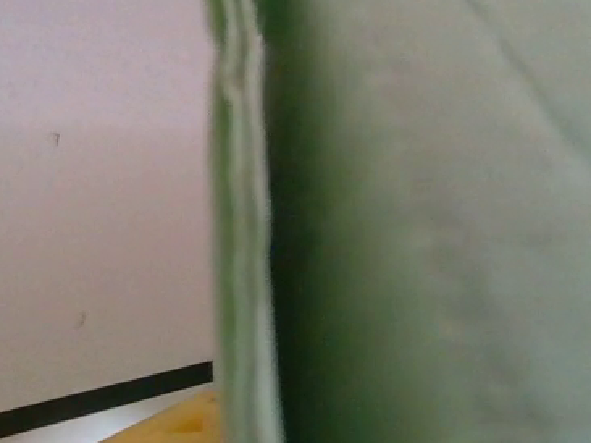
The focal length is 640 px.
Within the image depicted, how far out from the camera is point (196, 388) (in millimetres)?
118

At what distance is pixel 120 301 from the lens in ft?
0.354

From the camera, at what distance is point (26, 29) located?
9.7 centimetres

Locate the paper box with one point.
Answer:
[488, 227]

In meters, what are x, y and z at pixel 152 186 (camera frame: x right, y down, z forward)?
(-0.026, -0.006, 0.112)

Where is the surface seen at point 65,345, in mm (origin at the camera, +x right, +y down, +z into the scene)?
(-37, 20, 102)

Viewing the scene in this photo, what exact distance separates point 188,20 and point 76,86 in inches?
1.05

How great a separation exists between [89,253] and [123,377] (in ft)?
0.073

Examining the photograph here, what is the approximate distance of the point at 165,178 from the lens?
4.49 inches

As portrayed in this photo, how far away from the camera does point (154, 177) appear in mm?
112

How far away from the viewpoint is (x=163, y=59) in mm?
114

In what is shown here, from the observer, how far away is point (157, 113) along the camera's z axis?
0.113 metres

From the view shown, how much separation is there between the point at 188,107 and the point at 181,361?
0.047 meters

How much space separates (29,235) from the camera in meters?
0.098

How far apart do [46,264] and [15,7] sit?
41 millimetres
